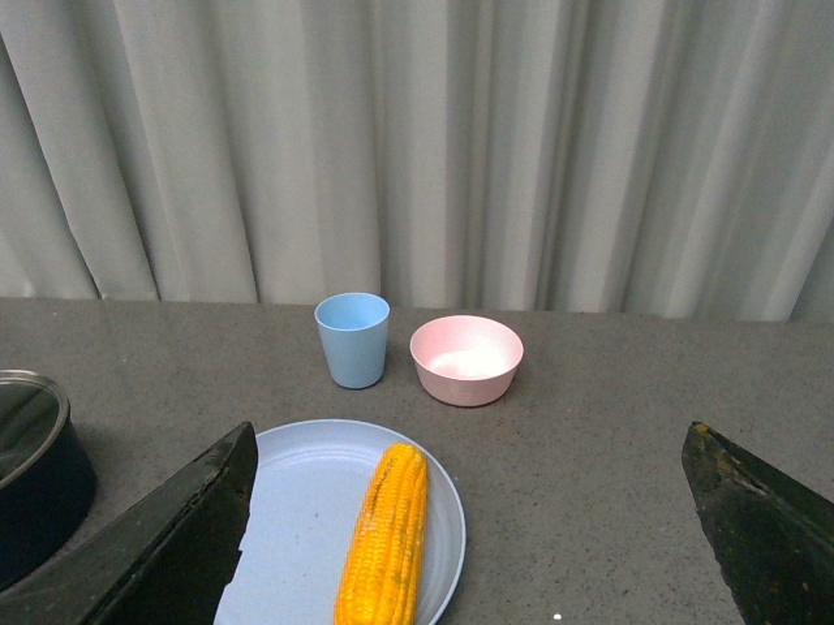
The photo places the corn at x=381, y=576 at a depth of 31.8 cm.
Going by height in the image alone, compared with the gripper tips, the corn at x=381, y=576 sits lower.
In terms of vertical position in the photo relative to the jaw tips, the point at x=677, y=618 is further down.
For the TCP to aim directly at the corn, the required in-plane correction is 3.1 cm left and 22.7 cm down.
